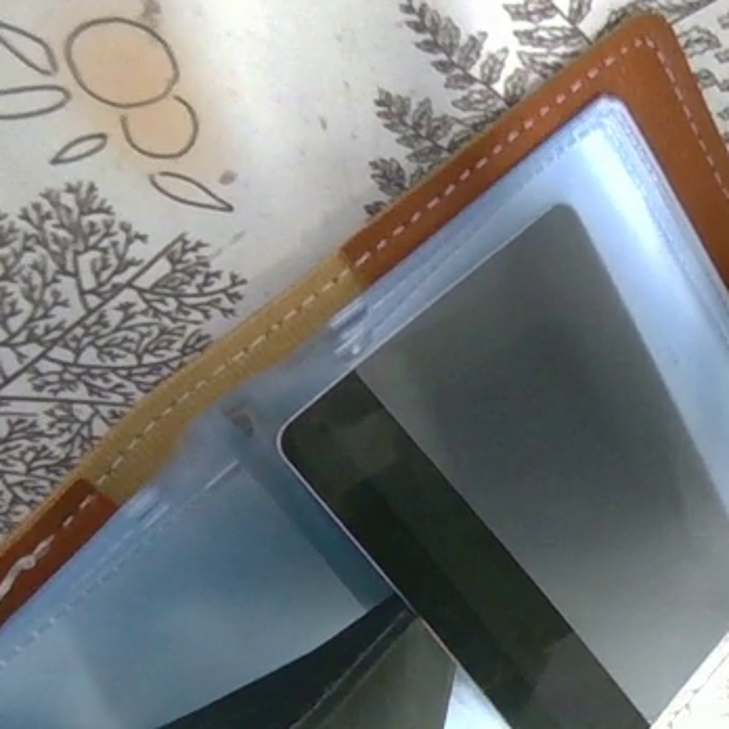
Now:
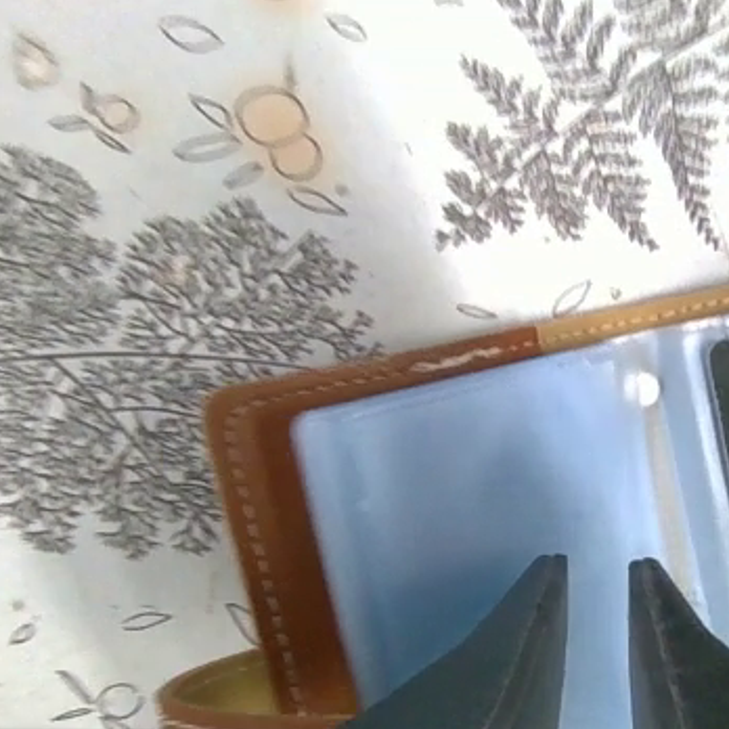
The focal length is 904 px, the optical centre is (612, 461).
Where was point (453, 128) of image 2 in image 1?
[386, 100]
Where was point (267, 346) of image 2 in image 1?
[119, 384]
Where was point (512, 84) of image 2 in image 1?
[469, 44]
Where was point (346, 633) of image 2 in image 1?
out of view
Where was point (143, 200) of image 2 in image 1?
out of view
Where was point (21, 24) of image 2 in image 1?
out of view
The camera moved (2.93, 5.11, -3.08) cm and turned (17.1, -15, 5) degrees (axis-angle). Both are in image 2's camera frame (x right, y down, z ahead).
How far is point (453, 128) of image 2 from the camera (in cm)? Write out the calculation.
Same point in image 1: (386, 100)
Lens distortion: small
With the camera's turn undone = (386, 100) rotated by (-17.1, 15, -5) degrees = (619, 403)
Disparity in y = 403 - 128 = 275 px
Pixels from centre = 403 - 461 = -58 px
Depth = (focal length * move down - pixels from centre * move ahead) / disparity = (904 * 5.11 - (-58) * (-3.08)) / 275 = (4619.44 - 178.64) / 275 = 4440.8 / 275 = 16.1 cm
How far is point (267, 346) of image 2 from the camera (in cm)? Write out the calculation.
Same point in image 1: (119, 384)
Lens distortion: small
With the camera's turn undone = (119, 384) rotated by (-17.1, 15, -5) degrees = (393, 683)
Disparity in y = 683 - 346 = 337 px
Pixels from centre = 683 - 461 = 222 px
Depth = (focal length * move down - pixels from centre * move ahead) / disparity = (904 * 5.11 - 222 * (-3.08)) / 337 = (4619.44 - (-683.76)) / 337 = 5303.2 / 337 = 15.7 cm
